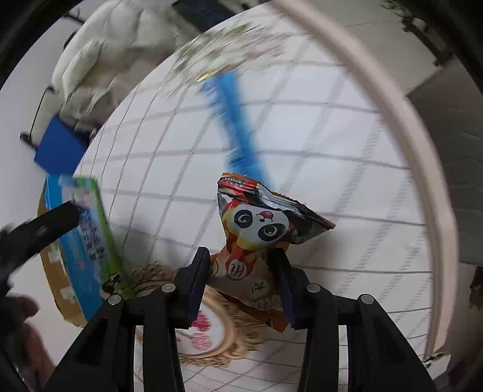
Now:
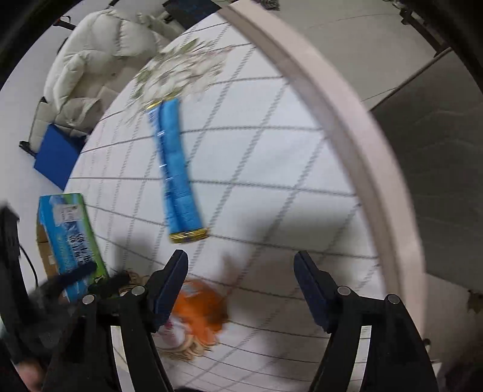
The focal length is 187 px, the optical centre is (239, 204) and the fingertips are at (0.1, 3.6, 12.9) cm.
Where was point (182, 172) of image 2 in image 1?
[248, 141]
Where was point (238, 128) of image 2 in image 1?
[305, 103]
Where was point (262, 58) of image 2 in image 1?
[321, 46]
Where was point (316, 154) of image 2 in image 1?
[378, 132]
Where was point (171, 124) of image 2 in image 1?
[233, 94]
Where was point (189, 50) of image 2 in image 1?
[241, 32]
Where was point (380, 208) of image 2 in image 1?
[423, 182]
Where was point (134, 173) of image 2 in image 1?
[176, 147]
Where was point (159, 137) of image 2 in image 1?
[219, 105]
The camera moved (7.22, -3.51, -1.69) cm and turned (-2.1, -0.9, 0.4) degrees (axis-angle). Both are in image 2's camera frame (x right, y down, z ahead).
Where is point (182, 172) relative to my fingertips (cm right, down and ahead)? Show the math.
Match in image 1: (248, 141)
Lens distortion: small
Corrected for the turn = (248, 141) rotated by (2.1, 0.9, -0.4) degrees = (251, 133)
Parallax in x = 251 - 182 = 69 px
Pixels from centre = 251 - 239 = 12 px
Depth = (focal length * move right - pixels from centre * move ahead) / parallax = (187 * 7.22 - 12 * (-1.69)) / 69 = (1350.14 - (-20.28)) / 69 = 1370.42 / 69 = 19.9 cm
Right of the camera ≈ -6.3 cm
Down from the camera ≈ -3.6 cm
From the fingertips = (right, down, depth) - fingertips = (-6.3, -3.6, 19.9) - (0.1, 3.6, 12.9) = (-6.4, -7.2, 7.0) cm
If I closed now, would that point be between the fingertips? no
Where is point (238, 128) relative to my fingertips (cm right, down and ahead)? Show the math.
Match in image 1: (305, 103)
Lens distortion: too large to triangulate
Depth by eye ≈ 17.4 cm
Right of the camera ≈ -0.1 cm
Down from the camera ≈ -7.6 cm
From the fingertips = (right, down, depth) - fingertips = (-0.1, -7.6, 17.4) - (0.1, 3.6, 12.9) = (-0.2, -11.2, 4.5) cm
If I closed now, would that point be between the fingertips? no
